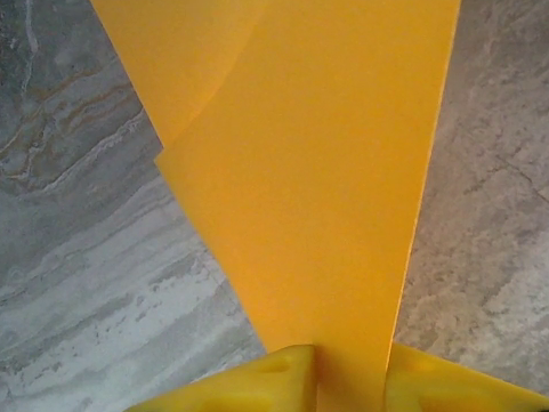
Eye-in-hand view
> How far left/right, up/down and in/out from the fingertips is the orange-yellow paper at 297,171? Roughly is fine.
It needs 10 mm left, 35 mm up and 22 mm forward.
